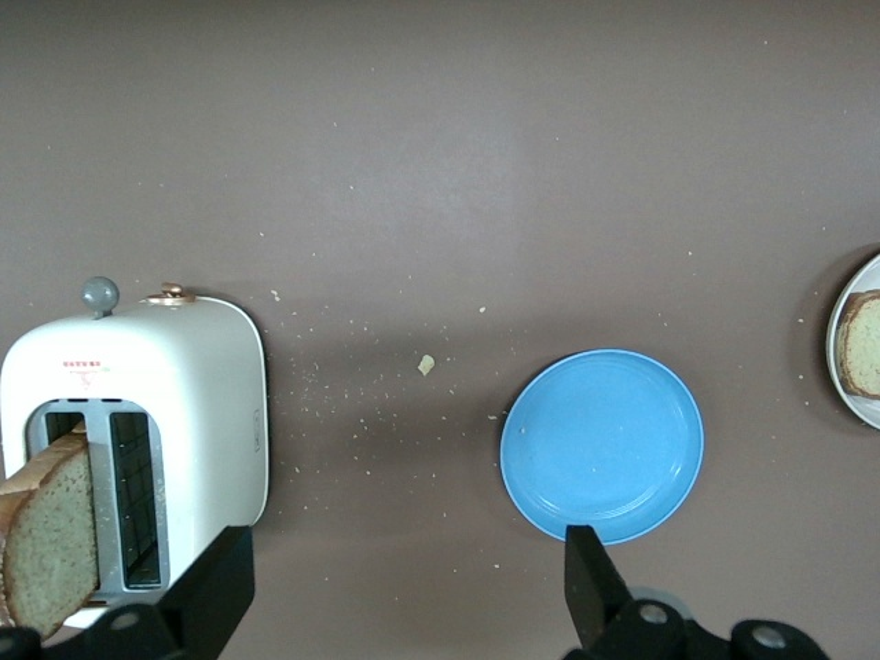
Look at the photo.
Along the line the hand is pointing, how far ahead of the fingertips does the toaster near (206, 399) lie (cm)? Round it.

21 centimetres

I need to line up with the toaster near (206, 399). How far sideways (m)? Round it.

0.16 metres left

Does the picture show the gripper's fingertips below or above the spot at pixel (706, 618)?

above

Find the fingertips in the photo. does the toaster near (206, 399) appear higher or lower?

higher

